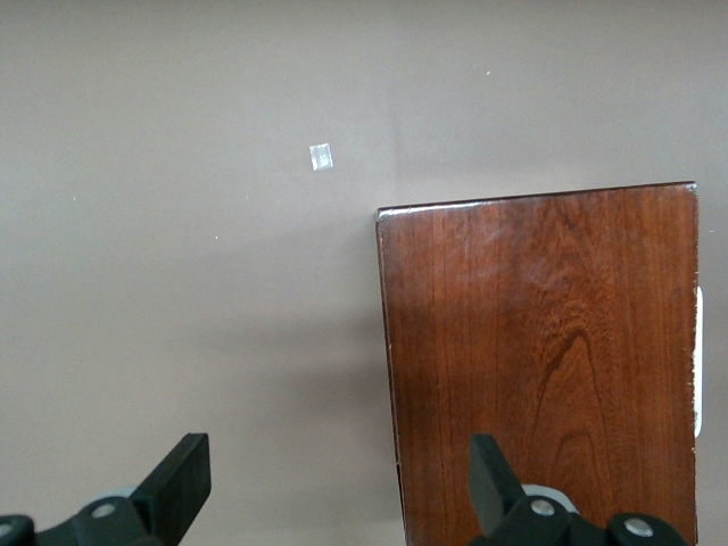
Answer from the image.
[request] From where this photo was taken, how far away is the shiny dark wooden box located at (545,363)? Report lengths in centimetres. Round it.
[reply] ~37 cm
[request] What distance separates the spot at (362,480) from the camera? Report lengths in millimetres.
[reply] ~601 mm
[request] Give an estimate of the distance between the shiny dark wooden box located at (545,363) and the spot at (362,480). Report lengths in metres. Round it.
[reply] ~0.35 m
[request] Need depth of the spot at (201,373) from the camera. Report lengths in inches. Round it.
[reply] ~23 in
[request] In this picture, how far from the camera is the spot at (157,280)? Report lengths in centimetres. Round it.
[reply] ~56 cm
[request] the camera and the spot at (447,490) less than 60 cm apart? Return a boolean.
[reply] True
